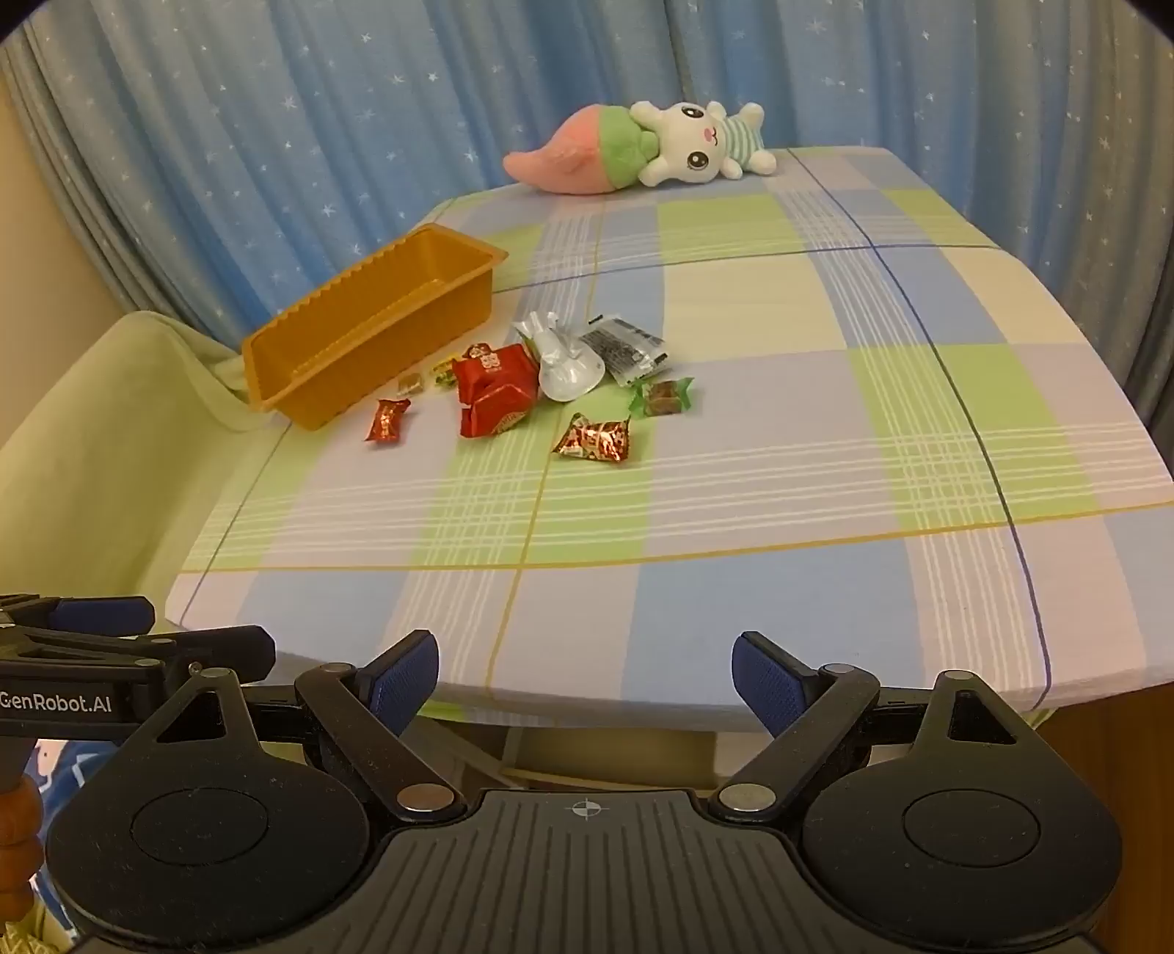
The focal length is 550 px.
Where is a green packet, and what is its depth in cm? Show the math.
Position in the image: (654, 398)
Edge pixels: (632, 400), (688, 395)
Size in the image = √((688 - 632)² + (400 - 395)²) = 56 px
Actual size ≈ 3.8 cm
Distance = focal length × actual size / size in the image = 550 × 3.8 / 56 = 37.3 cm
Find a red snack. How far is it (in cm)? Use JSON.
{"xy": [385, 428], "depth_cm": 42.5}
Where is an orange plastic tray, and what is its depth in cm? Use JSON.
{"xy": [368, 312], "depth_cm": 58.9}
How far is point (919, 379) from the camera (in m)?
0.333
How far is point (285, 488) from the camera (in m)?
0.434
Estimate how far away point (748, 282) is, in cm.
45.7
